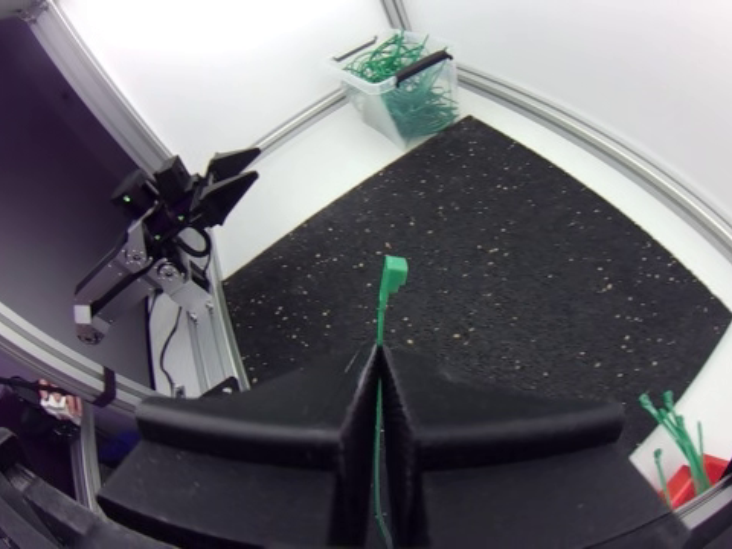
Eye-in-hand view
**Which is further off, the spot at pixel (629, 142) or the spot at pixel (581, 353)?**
spot at pixel (629, 142)

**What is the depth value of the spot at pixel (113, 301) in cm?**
44.0

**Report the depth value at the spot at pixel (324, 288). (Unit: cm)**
52.7

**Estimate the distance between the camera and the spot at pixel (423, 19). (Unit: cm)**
69.3

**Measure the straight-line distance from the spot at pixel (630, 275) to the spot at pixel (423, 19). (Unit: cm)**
76.0

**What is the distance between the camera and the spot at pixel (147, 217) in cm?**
41.6

